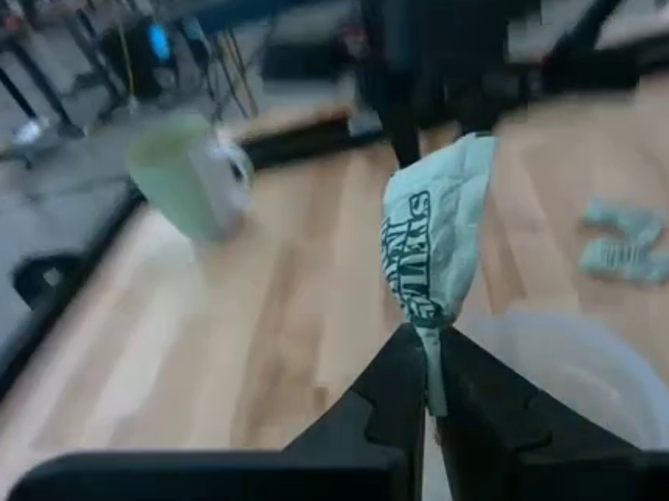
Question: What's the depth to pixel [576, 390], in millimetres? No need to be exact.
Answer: The depth of pixel [576, 390] is 257 mm.

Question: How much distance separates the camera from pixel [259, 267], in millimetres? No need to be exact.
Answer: The z-distance from the camera to pixel [259, 267] is 456 mm.

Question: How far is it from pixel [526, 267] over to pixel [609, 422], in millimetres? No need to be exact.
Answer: distance from pixel [526, 267] to pixel [609, 422] is roughly 130 mm

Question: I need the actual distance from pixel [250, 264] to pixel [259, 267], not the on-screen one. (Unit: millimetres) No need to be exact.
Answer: The distance of pixel [250, 264] from pixel [259, 267] is about 14 mm.

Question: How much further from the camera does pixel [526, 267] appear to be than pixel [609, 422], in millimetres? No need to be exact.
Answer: The extra depth of pixel [526, 267] over pixel [609, 422] is 107 mm.

